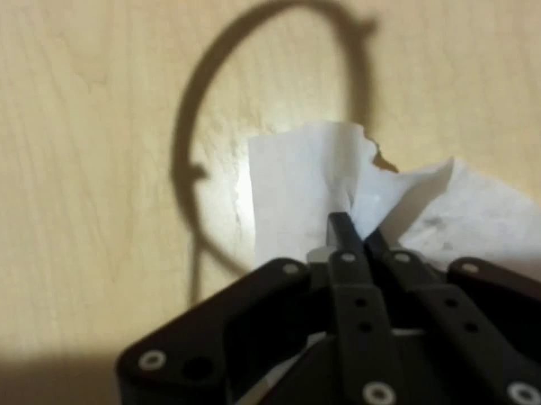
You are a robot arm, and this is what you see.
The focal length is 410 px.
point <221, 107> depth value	7.9 in
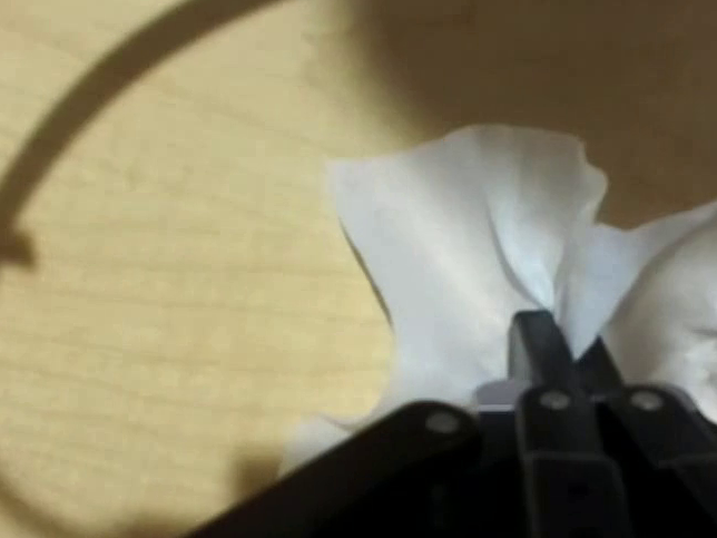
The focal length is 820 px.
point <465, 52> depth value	7.5 in
